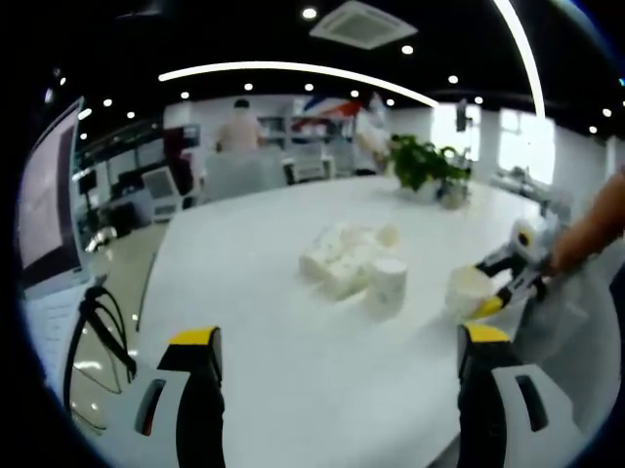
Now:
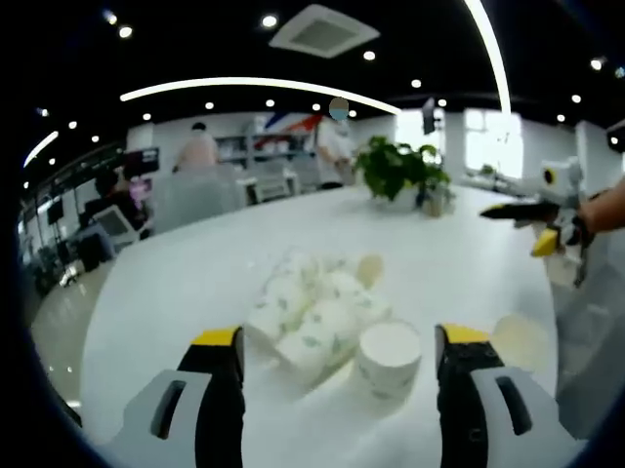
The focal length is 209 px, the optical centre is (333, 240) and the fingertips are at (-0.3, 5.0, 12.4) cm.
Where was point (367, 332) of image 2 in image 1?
[379, 260]
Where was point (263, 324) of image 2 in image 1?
[316, 258]
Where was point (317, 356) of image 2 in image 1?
[349, 275]
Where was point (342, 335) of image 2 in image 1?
[364, 266]
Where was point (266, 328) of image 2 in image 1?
[318, 260]
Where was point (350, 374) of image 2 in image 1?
[365, 296]
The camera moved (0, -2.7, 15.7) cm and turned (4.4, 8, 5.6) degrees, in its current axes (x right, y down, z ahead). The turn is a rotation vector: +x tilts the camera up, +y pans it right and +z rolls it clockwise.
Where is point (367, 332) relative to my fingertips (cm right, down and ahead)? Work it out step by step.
Same point in image 1: (379, 260)
Lens distortion: too large to triangulate
Depth ≈ 16.0 cm
Right of the camera ≈ 2.8 cm
Down from the camera ≈ 7.7 cm
Offset = (right, down, depth) - fingertips = (2.8, 7.7, 16.0) - (-0.3, 5.0, 12.4) = (3.1, 2.7, 3.6) cm
Between the fingers? no
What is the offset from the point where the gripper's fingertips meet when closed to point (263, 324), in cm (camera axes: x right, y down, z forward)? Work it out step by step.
Same point in image 1: (316, 258)
Lens distortion: too large to triangulate
Depth ≈ 20.9 cm
Right of the camera ≈ -7.9 cm
Down from the camera ≈ 9.3 cm
Offset = (right, down, depth) - fingertips = (-7.9, 9.3, 20.9) - (-0.3, 5.0, 12.4) = (-7.6, 4.3, 8.5) cm
Between the fingers? no
